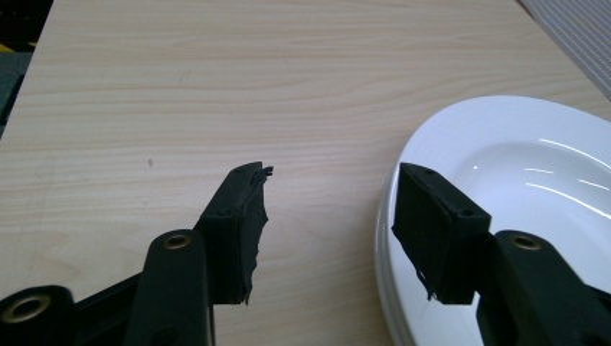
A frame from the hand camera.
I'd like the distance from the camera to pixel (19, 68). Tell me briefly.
Maybe 9.5 inches.
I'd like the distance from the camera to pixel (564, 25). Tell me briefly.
Maybe 14.5 inches.
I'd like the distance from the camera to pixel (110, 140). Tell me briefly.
Maybe 8.2 inches.
